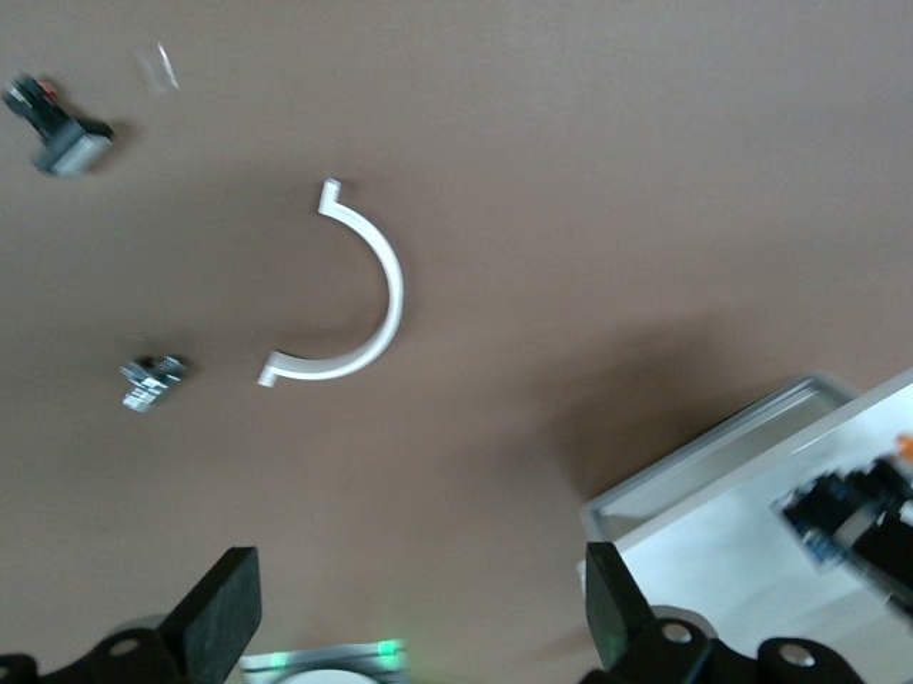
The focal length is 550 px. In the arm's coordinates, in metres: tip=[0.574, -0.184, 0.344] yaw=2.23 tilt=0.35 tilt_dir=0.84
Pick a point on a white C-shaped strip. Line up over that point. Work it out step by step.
White C-shaped strip: pixel (280, 364)
Where the gripper would land: (420, 250)
Gap right in the image ≈ -0.132 m
Gap up in the image ≈ -0.097 m
Image right, in the arm's axes = (cos(yaw), sin(yaw)) = (cos(2.23), sin(2.23)) = (-0.612, 0.790)
Image up, in the arm's axes = (-sin(yaw), cos(yaw)) = (-0.790, -0.612)
Move = gap right × image right + gap up × image up = -0.132 × (-0.612, 0.790) + (-0.097) × (-0.790, -0.612) = (0.157, -0.045) m
Goal = tip + move = (0.574, -0.184) + (0.157, -0.045) = (0.731, -0.229) m
Distance to move = √(0.157² + (-0.045)²) = 0.163 m
Lined up before moving (within 0.02 m)? 0.163 ≥ 0.02, so no
